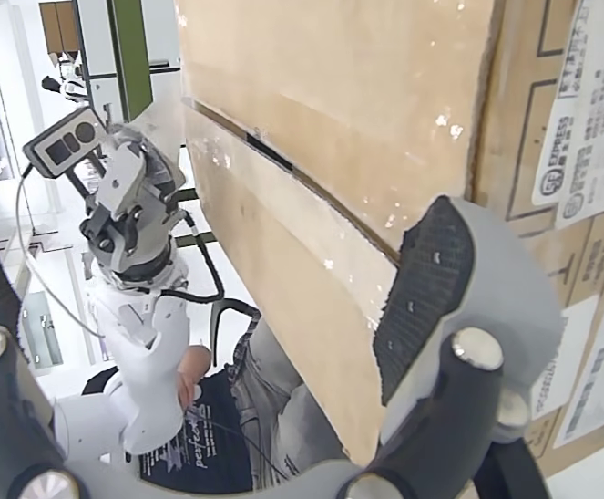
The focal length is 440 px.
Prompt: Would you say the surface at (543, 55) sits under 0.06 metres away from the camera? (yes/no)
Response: no

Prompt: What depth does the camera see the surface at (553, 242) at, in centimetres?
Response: 12.3

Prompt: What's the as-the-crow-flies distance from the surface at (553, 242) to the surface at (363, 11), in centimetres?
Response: 8.0

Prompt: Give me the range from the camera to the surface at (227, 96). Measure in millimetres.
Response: 238

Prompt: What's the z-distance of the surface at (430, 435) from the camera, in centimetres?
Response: 7.2

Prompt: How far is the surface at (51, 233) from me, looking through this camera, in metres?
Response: 5.707

